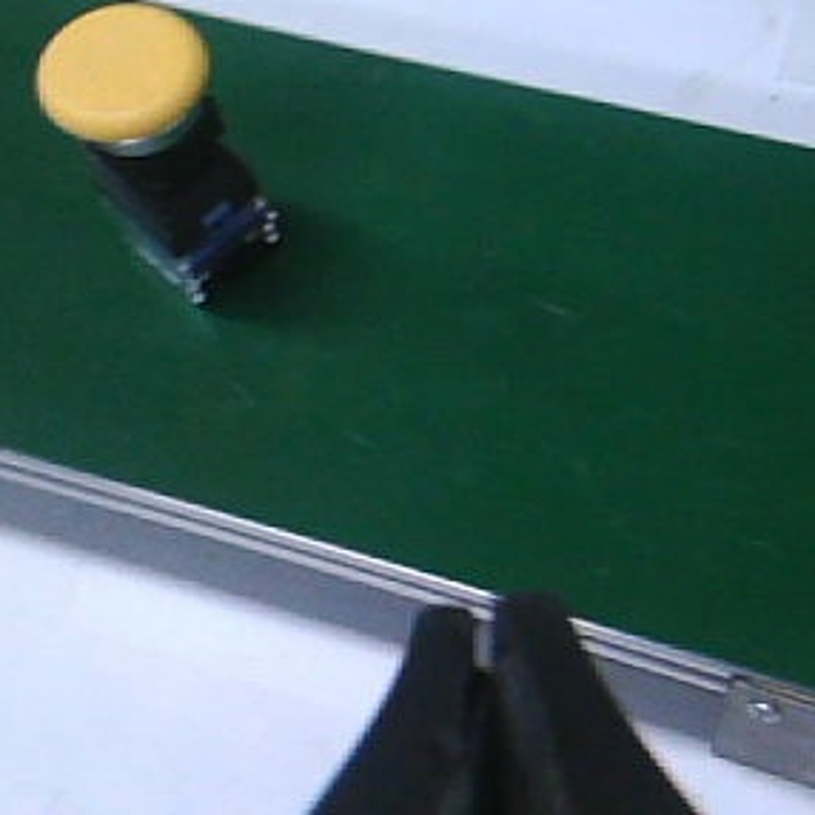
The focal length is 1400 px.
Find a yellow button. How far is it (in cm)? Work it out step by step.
Position in the image: (126, 69)
Edge pixels: (38, 72), (206, 72)
Size in pixels = 206 − 38 = 168 px
Real size ≈ 3.7 cm
Distance = focal length × real size / size in pixels = 1400 × 3.7 / 168 = 30.8 cm
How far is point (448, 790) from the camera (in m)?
0.08
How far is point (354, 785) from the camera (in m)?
0.08
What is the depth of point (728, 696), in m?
0.32
